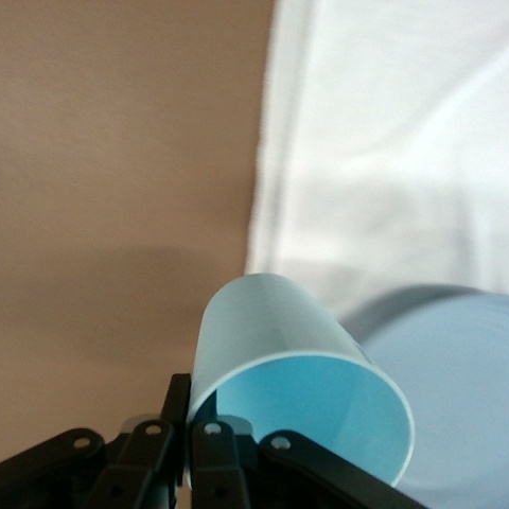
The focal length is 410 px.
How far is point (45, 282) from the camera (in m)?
0.265
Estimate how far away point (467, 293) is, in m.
0.276
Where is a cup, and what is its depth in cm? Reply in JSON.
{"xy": [284, 391], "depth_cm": 19.4}
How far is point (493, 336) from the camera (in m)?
0.278
